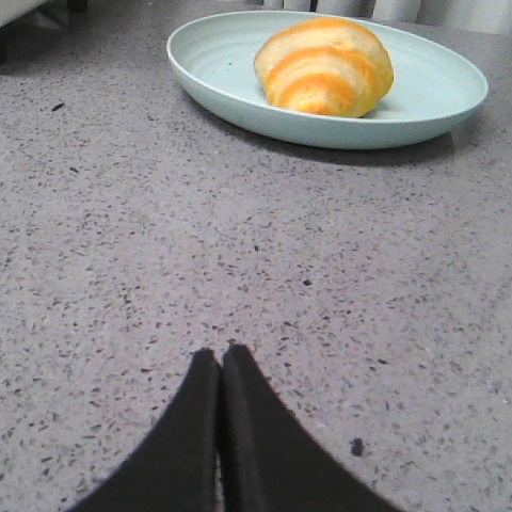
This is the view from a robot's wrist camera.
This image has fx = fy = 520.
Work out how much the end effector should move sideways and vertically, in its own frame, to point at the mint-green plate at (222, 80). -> 0.2 cm to the right; 5.0 cm up
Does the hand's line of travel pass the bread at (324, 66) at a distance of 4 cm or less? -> No
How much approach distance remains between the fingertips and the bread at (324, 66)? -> 20.8 cm
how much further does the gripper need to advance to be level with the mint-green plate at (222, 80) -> 27.7 cm
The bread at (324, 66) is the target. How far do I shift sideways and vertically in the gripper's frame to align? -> 5.8 cm to the right; 6.1 cm up
